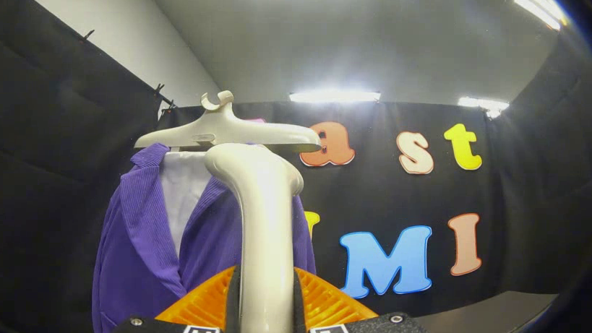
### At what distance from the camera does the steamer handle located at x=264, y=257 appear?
11.5 cm

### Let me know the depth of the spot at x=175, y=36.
185.3 cm

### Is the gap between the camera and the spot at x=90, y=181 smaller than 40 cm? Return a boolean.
false

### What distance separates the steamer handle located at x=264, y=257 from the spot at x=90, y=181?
96.7 cm

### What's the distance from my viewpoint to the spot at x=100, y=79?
72.9 cm

